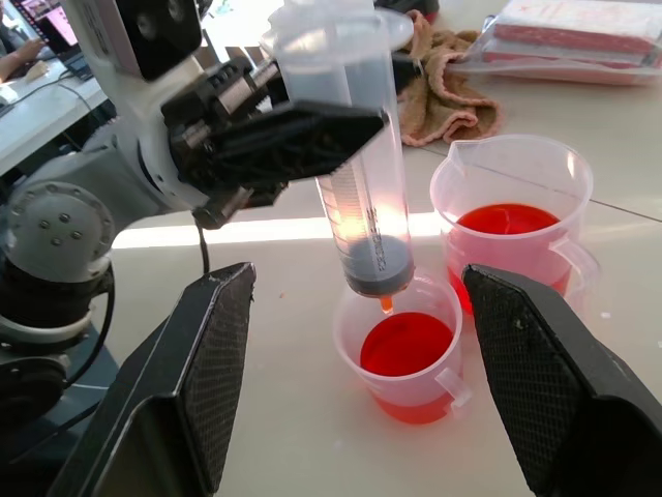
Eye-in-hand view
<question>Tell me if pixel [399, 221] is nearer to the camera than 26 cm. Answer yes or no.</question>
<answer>yes</answer>
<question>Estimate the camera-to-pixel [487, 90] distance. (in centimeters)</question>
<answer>Its depth is about 49.4 cm.</answer>
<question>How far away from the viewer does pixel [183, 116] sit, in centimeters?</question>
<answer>That's 16.6 cm.</answer>
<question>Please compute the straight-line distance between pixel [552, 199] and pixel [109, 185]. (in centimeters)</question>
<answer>Best guess: 28.4 cm.</answer>
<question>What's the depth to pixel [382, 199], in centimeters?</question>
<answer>17.1 cm, roughly.</answer>
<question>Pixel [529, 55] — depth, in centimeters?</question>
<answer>45.2 cm, roughly.</answer>
